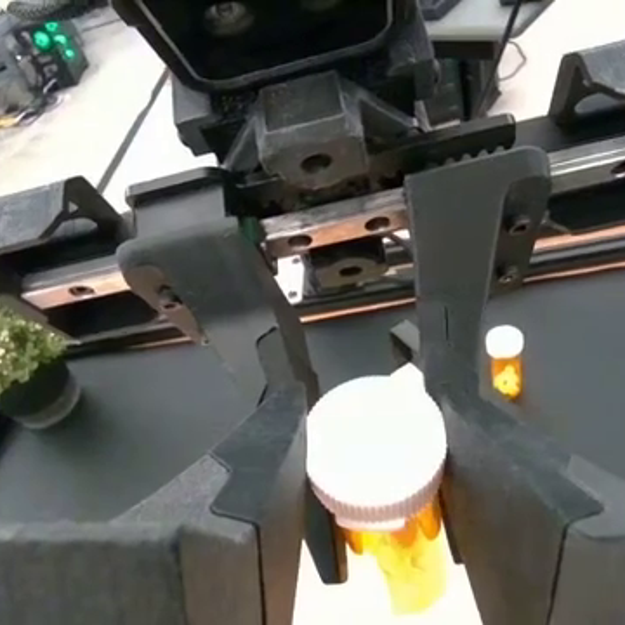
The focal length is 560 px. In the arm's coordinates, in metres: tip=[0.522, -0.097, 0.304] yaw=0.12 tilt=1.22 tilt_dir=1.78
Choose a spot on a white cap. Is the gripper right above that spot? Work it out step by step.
White cap: pixel (377, 448)
Spot straight below the gripper: (377, 416)
Gap right in the picture ~ 0.000 m
Gap up in the picture ~ -0.013 m
Picture right, in the arm's axes = (cos(yaw), sin(yaw)) = (cos(0.12), sin(0.12)) = (0.993, 0.120)
Picture up, in the arm's axes = (-sin(yaw), cos(yaw)) = (-0.120, 0.993)
Move = gap right * picture right + gap up * picture up = 0.000 * (0.993, 0.120) + (-0.013) * (-0.120, 0.993) = (0.002, -0.013) m
Target = tip + move = (0.522, -0.097) + (0.002, -0.013) = (0.524, -0.110) m
Length of the move = sqrt(0.002**2 + (-0.013)**2) = 0.013 m
Lined up (within 0.02 m)? 0.013 < 0.02, so yes
